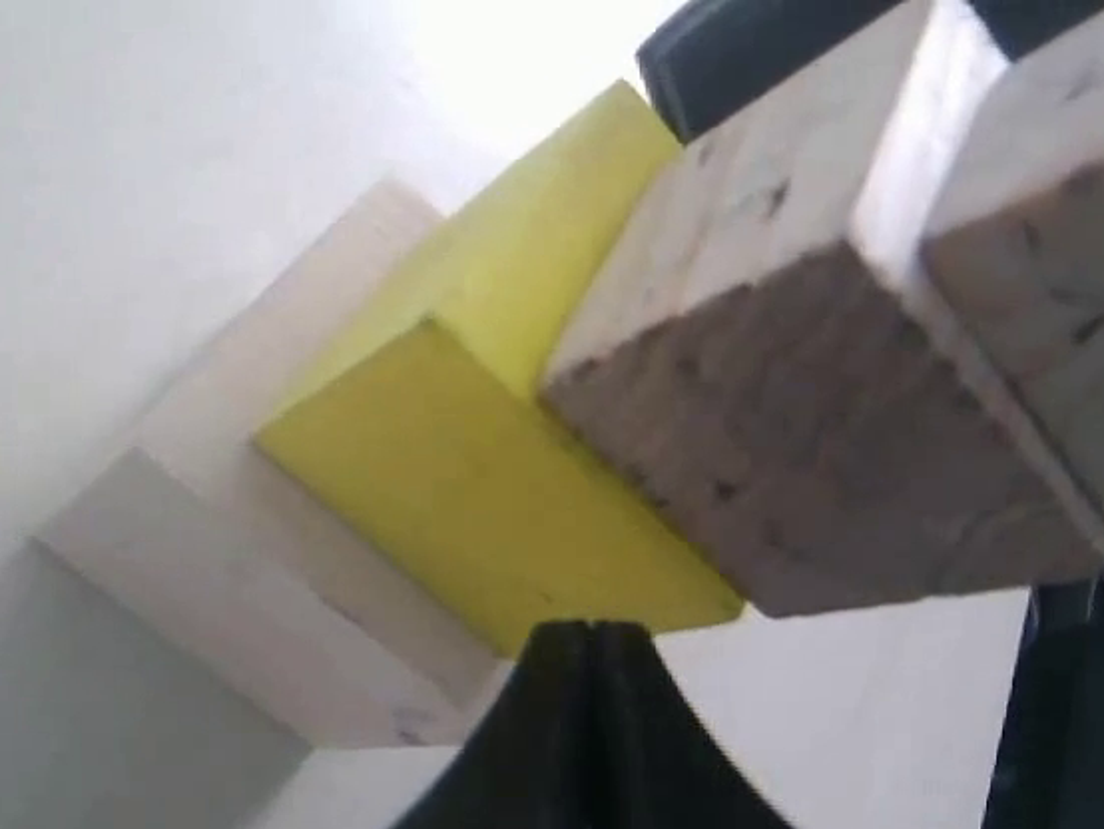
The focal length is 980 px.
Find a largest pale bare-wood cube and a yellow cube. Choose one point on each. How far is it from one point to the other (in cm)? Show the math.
Largest pale bare-wood cube: at (762, 359), depth ≈ 10.5 cm
Yellow cube: at (413, 427), depth ≈ 13.9 cm
Offset across the image ≈ 4.4 cm
Depth offset = 13.9 − 10.5 = 3.4 cm
Distance = √(offset across the image² + depth offset²) = √(4.4² + 3.4²) = 5.6 cm
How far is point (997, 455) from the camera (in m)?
0.100
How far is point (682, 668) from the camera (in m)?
0.313
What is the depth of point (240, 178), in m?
0.257
